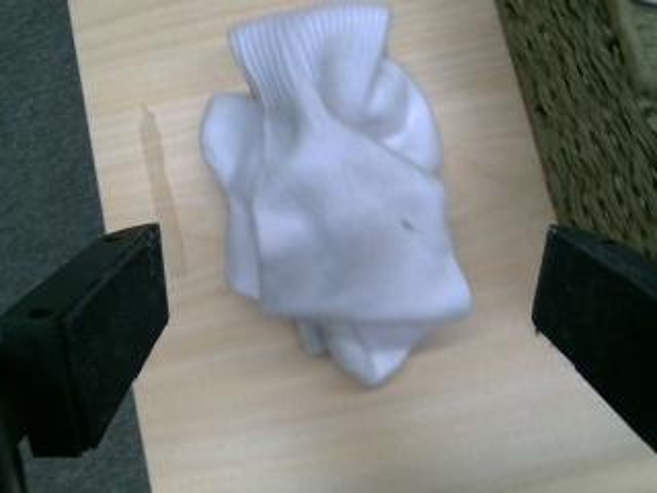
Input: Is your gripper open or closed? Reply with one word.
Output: Open
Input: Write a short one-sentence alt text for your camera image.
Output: Crumpled white knit fabric on a pale wooden surface, seen from above between black gripper fingers.
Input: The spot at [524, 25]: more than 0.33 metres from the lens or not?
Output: no
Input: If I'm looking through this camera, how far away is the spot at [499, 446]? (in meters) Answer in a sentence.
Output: From the lens, the spot at [499, 446] is about 0.205 metres away.
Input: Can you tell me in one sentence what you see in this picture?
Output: A bunched-up piece of white fabric with a ribbed end lies on a light wooden surface between two black gripper fingers, with something woven in the top right corner.
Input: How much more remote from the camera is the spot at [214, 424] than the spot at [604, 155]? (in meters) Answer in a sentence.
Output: In this image, the spot at [214, 424] is behind the spot at [604, 155] by roughly 0.034 metres.
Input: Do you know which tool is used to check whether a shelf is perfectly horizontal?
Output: A spirit level
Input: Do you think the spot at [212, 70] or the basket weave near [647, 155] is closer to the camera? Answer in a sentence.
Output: Depth-wise, of the spot at [212, 70] and the basket weave near [647, 155], the nearer is the basket weave near [647, 155].
